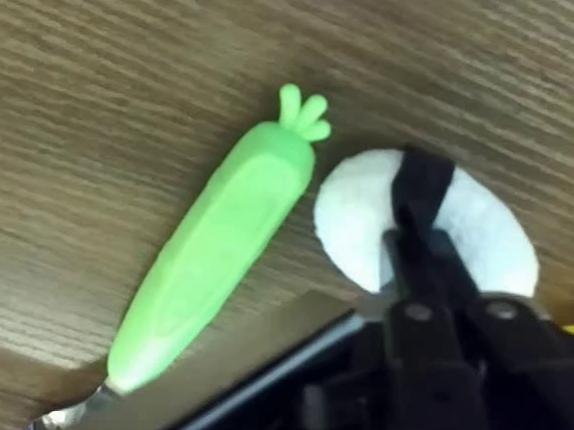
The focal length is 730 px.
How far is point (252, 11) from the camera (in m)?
0.177
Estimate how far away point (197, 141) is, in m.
0.190
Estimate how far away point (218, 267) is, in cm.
18.6
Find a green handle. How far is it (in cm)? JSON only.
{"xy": [212, 252], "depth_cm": 18.5}
